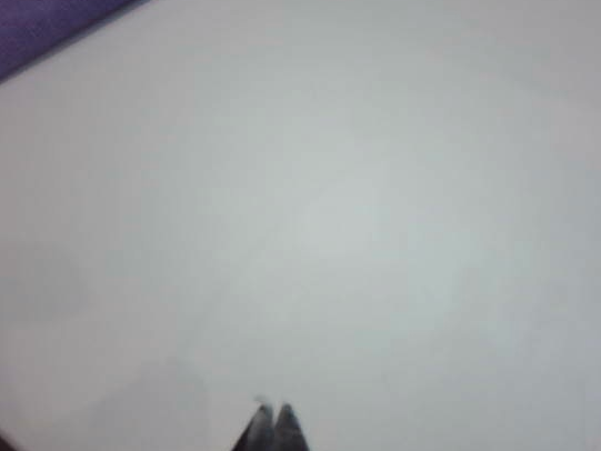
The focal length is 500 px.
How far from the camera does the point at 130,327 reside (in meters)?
0.166

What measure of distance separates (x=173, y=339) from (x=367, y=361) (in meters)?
0.061

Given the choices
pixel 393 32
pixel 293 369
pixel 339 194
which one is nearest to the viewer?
pixel 293 369

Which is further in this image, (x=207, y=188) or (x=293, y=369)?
(x=207, y=188)

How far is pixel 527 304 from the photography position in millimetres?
163

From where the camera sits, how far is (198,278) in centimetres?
17.5

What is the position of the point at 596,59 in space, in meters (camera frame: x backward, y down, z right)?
(-0.233, -0.079, 0.140)

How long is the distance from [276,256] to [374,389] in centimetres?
5.6

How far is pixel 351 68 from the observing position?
237 millimetres

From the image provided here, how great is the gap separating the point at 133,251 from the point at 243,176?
0.050 meters

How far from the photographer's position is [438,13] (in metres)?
0.260

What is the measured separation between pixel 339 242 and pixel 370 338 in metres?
0.037

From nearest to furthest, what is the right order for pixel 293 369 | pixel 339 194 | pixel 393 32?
pixel 293 369 → pixel 339 194 → pixel 393 32

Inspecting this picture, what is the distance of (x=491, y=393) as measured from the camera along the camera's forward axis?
0.147 metres

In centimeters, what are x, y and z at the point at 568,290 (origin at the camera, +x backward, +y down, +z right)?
(-16.5, 2.2, 8.9)

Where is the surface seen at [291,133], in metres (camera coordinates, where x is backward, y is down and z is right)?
(-0.213, -0.039, -0.004)

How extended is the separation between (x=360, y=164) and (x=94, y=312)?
4.33 inches

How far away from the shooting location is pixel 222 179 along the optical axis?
0.658 feet

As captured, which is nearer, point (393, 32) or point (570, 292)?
point (570, 292)

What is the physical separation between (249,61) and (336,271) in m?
0.123

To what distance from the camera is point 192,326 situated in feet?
0.541

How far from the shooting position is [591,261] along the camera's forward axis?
171 mm

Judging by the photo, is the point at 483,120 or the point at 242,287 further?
the point at 483,120
